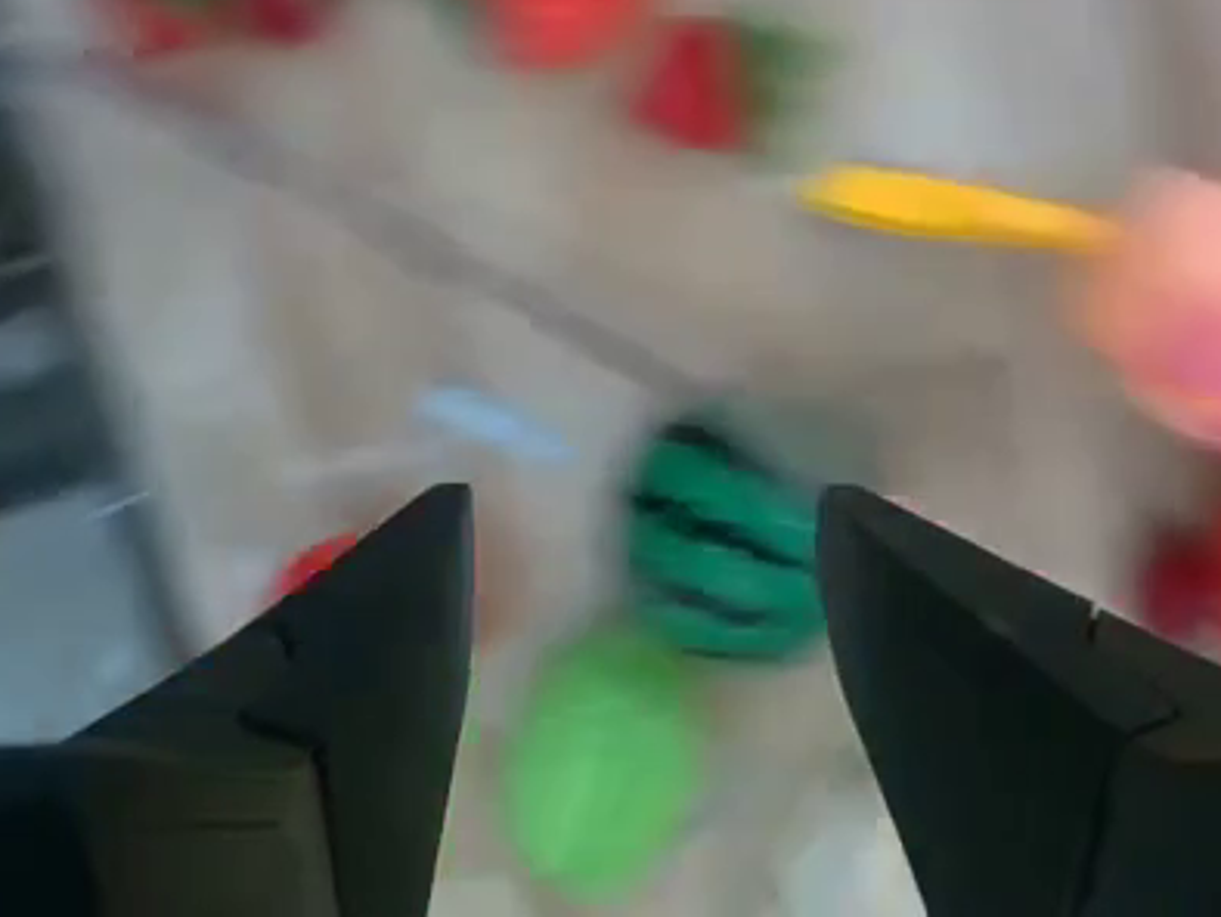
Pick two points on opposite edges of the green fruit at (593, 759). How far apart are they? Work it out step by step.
Actual span ≈ 5.2 cm
Edges: (522, 724), (688, 807)
Apparent span = √((688 - 522)² + (807 - 724)²) = 186 px
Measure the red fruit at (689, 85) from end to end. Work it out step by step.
Actual span ≈ 2.8 cm
Edges: (689, 20), (689, 147)
Apparent span = 147 - 20 = 127 px
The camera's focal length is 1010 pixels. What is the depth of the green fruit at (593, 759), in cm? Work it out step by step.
Distance from the camera = focal length × actual span / apparent span = 1010 × 5.2 / 186 = 28.2 cm
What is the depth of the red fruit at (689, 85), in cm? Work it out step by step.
Distance from the camera = focal length × actual span / apparent span = 1010 × 2.8 / 127 = 22.3 cm
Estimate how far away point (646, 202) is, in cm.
26.4
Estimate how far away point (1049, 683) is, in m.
0.066
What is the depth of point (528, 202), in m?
0.277
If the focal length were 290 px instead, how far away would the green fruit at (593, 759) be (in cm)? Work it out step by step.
Distance from the camera = focal length × actual span / apparent span = 290 × 5.2 / 186 = 8.1 cm
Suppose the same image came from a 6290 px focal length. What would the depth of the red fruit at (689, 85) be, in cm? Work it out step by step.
Distance from the camera = focal length × actual span / apparent span = 6290 × 2.8 / 127 = 138.7 cm
